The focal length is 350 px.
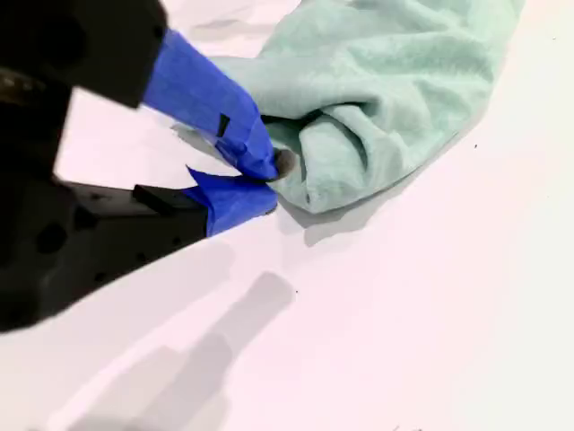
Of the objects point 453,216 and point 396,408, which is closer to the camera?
point 396,408

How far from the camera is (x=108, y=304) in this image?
0.448ft

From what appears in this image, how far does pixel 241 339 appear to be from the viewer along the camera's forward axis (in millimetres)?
116

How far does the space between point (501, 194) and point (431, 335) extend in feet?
0.21

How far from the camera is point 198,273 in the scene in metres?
0.14

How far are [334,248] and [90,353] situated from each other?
0.10 metres

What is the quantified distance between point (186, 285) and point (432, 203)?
100 millimetres

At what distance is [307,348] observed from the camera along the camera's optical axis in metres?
0.11

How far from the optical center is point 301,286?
4.91 inches

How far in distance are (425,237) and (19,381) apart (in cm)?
15.1

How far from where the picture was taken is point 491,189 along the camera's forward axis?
0.443 ft

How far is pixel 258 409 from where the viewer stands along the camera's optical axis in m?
0.10

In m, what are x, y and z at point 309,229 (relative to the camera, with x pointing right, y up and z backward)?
(0.008, -0.003, -0.141)

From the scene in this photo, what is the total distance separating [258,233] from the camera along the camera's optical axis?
0.476 feet

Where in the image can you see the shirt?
[404, 81]

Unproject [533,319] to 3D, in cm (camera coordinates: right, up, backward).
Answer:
(7.1, -2.9, -10.2)

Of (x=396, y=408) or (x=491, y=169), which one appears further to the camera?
(x=491, y=169)
